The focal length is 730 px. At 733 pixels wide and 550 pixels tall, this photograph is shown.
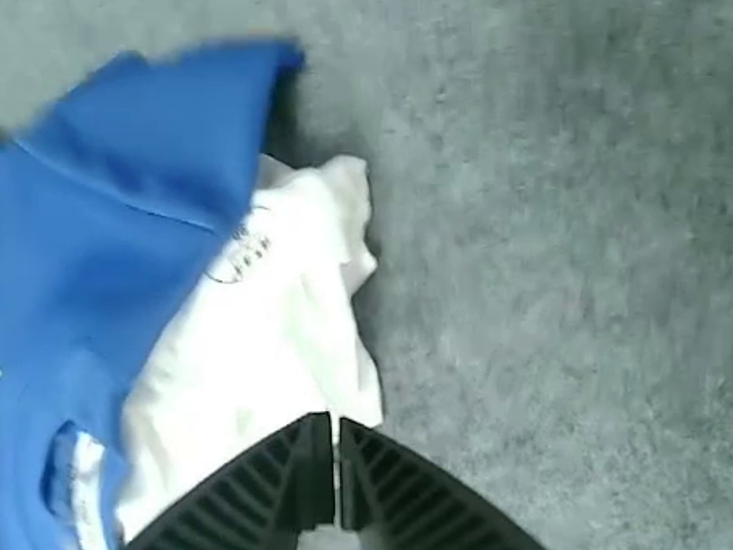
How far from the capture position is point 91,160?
26.2 centimetres

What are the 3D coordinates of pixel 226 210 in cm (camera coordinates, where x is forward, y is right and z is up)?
(25.4, -4.8, 2.2)

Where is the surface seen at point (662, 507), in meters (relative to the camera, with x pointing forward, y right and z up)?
(0.260, 0.105, -0.082)

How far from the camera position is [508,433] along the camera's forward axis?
0.27m

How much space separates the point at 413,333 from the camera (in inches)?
10.50

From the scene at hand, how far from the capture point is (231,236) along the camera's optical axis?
25.3 cm

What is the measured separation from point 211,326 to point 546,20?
153 millimetres

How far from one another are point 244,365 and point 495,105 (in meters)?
0.12

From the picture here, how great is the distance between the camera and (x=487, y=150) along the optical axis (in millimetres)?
258

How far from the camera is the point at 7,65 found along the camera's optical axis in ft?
0.95

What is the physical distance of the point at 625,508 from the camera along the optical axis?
26.1 centimetres

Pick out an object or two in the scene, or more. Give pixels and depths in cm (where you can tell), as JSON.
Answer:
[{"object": "white cotton shirt", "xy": [266, 358], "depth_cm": 25.3}, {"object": "crumpled blue cotton shirt", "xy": [41, 326]}]

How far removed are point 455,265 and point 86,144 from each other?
5.47 inches

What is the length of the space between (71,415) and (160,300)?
47 mm

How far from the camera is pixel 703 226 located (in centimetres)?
25.0
